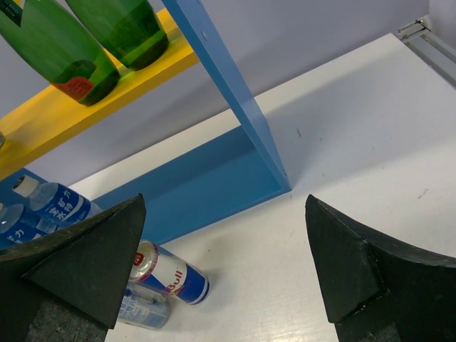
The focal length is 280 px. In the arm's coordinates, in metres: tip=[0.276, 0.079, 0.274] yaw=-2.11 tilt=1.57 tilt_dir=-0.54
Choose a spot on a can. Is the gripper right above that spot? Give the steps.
Can: pixel (159, 271)
Going straight down, the gripper lands at: (338, 312)
Gap right in the image: about -0.180 m
Gap up in the image: about 0.042 m
Image right, in the arm's axes = (cos(yaw), sin(yaw)) = (cos(-2.11), sin(-2.11)) = (-0.513, -0.858)
Image up, in the arm's axes = (-sin(yaw), cos(yaw)) = (0.858, -0.513)
Move = gap right * image right + gap up * image up = -0.180 * (-0.513, -0.858) + 0.042 * (0.858, -0.513) = (0.128, 0.133) m
Target = tip + move = (0.276, 0.079) + (0.128, 0.133) = (0.404, 0.212) m
Length of the move = sqrt(0.128^2 + 0.133^2) = 0.185 m
Lined up (within 0.02 m)? 0.185 >= 0.02, so no
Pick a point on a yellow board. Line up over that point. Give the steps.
Yellow board: pixel (50, 119)
Going straight down, the gripper lands at: (338, 312)
Gap right in the image: about -0.264 m
Gap up in the image: about 0.203 m
Image right, in the arm's axes = (cos(yaw), sin(yaw)) = (cos(-2.11), sin(-2.11)) = (-0.513, -0.858)
Image up, in the arm's axes = (-sin(yaw), cos(yaw)) = (0.858, -0.513)
Move = gap right * image right + gap up * image up = -0.264 * (-0.513, -0.858) + 0.203 * (0.858, -0.513) = (0.310, 0.122) m
Target = tip + move = (0.276, 0.079) + (0.310, 0.122) = (0.586, 0.201) m
Length of the move = sqrt(0.310^2 + 0.122^2) = 0.333 m
Lined up to begin with (within 0.02 m)? 0.333 >= 0.02, so no
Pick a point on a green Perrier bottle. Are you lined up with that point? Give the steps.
Green Perrier bottle: pixel (40, 30)
Going straight down, the gripper lands at: (338, 312)
Gap right in the image: about -0.148 m
Gap up in the image: about 0.181 m
Image right, in the arm's axes = (cos(yaw), sin(yaw)) = (cos(-2.11), sin(-2.11)) = (-0.513, -0.858)
Image up, in the arm's axes = (-sin(yaw), cos(yaw)) = (0.858, -0.513)
Move = gap right * image right + gap up * image up = -0.148 * (-0.513, -0.858) + 0.181 * (0.858, -0.513) = (0.231, 0.034) m
Target = tip + move = (0.276, 0.079) + (0.231, 0.034) = (0.507, 0.113) m
Length of the move = sqrt(0.231^2 + 0.034^2) = 0.233 m
Lined up (within 0.02 m)? 0.233 >= 0.02, so no
